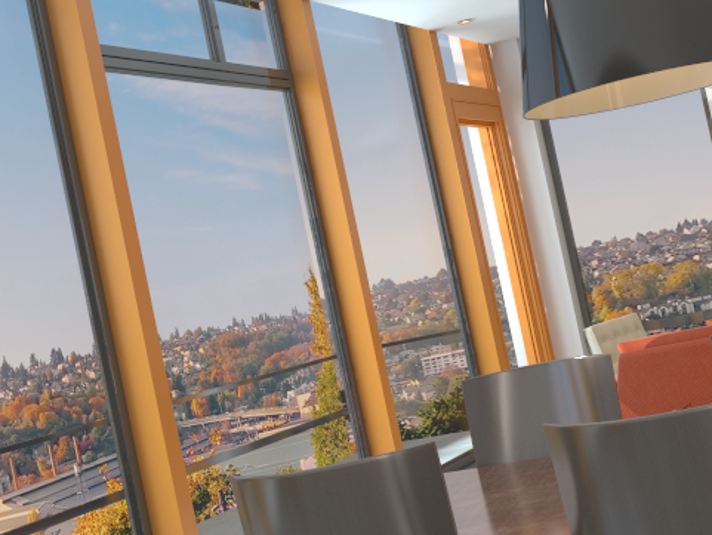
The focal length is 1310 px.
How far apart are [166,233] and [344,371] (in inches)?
70.3

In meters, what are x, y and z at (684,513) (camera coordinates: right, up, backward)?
(0.56, -0.42, -2.21)

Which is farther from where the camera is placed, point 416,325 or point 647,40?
point 416,325

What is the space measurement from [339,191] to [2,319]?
9.51 ft

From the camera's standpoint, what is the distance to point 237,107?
745cm

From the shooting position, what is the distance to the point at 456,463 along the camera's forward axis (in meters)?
9.04

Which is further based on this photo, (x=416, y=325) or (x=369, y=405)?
(x=416, y=325)

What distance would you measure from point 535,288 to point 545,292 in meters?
0.17

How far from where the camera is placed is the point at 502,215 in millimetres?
10636

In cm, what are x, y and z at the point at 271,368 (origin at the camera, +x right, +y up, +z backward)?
(-46, -55, -722)

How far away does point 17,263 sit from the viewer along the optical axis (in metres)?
5.61

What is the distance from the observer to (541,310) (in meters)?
10.7

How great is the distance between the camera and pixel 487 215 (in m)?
10.3

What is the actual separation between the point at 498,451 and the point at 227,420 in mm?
3020

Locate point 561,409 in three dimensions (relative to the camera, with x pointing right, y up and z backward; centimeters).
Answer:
(62, -43, -391)

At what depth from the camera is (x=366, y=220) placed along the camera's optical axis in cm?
862

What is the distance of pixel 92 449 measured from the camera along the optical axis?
5802 millimetres

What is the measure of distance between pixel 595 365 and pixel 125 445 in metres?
2.81

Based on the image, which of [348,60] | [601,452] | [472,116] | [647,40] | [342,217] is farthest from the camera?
[472,116]

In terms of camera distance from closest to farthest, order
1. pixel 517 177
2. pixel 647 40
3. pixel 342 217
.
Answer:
pixel 647 40 → pixel 342 217 → pixel 517 177

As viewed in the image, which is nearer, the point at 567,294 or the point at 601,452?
the point at 601,452

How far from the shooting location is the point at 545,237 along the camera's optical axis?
10790mm

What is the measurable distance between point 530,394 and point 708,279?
6.86 m
